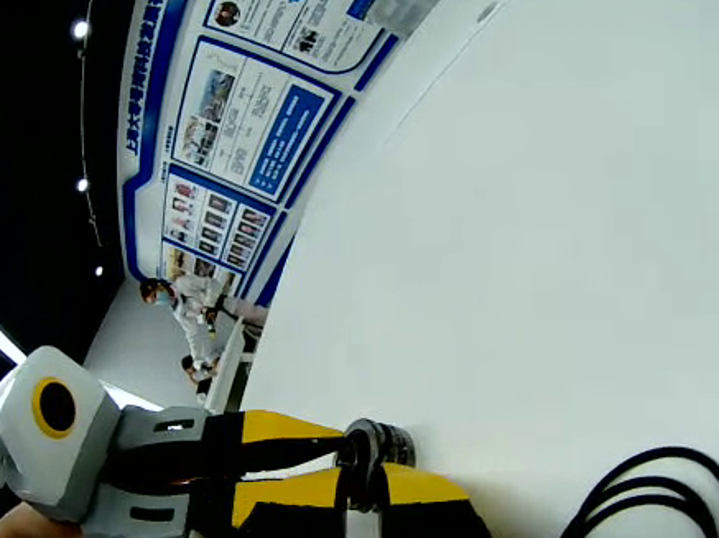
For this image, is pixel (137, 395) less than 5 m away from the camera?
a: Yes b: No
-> a
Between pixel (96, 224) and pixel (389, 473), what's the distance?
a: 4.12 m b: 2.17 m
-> a
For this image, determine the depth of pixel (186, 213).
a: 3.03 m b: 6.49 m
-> a
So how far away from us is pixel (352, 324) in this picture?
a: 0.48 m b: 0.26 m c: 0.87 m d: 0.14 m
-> b
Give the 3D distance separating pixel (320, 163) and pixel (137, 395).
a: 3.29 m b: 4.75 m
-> a
